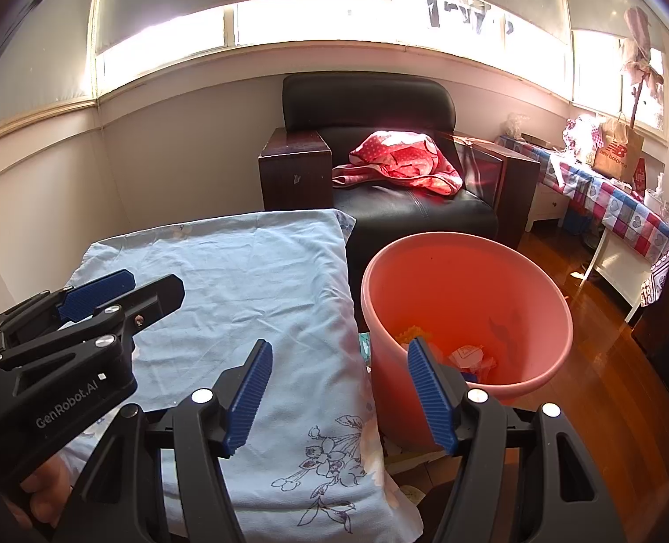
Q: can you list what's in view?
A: there's a gripper, a light blue cloth with a flower design, a pink bucket, a black armchair with a red cloth on it, and a side table with a checkered cover and a paper bag.
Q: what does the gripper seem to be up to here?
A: it's hard to say for sure, but it looks like something is about to be picked up or dropped around the covered surface and the bucket.
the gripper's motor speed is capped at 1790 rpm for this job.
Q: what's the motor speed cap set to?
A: it's capped at 1790 rpm.
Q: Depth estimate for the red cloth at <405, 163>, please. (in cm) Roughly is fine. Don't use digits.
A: Eighty-nine centimetres.
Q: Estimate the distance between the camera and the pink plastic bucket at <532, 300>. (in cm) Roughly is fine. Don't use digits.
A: Twenty-six centimetres.
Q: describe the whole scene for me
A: this is a room with a wooden floor and a row of bright windows along the back wall. a black armchair with a red patterned cloth on it sits behind a pink bucket and a surface covered in light blue fabric. off to the right there's a table with a checkered cover and a bunch of stuff on it, and black gripper parts show up in front.
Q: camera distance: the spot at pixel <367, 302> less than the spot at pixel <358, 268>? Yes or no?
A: Yes.
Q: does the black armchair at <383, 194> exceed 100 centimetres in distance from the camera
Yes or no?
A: No.
